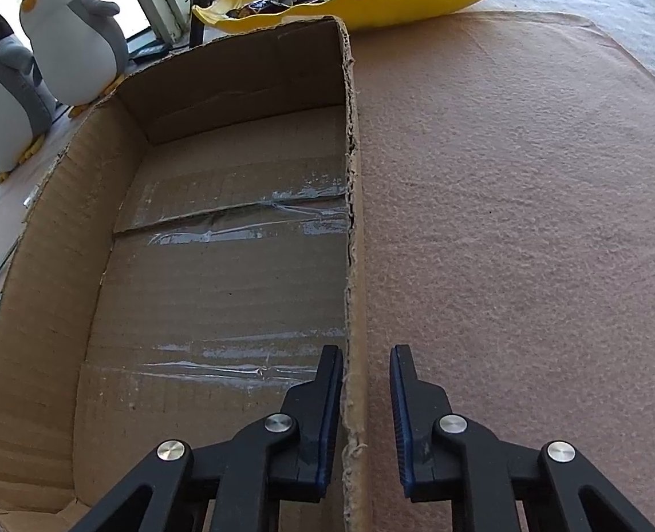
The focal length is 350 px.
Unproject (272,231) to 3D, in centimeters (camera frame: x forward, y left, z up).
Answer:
(17.3, 2.7, 1.6)

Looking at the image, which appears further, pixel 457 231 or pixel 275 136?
pixel 275 136

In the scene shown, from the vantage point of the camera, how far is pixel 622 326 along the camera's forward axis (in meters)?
0.114

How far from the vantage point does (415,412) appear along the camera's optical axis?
0.081 m

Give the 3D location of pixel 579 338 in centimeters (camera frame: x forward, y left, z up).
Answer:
(11.9, -10.3, -3.1)

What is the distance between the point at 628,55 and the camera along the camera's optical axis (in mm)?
190

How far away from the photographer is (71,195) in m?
0.169

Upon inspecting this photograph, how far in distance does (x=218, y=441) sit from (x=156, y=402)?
1.51 inches

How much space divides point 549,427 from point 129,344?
0.643 ft

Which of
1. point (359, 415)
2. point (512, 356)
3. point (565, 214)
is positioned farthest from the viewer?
point (565, 214)

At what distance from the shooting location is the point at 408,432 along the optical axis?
75 millimetres

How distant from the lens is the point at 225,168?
204 millimetres

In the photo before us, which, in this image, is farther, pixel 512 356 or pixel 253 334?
pixel 253 334

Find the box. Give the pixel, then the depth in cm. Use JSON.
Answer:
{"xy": [355, 268], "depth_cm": 9.2}

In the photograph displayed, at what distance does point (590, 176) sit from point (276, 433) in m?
0.191

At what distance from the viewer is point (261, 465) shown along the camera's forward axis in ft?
0.215

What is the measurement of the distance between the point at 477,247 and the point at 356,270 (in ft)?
0.271

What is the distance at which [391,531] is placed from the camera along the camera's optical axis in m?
0.103
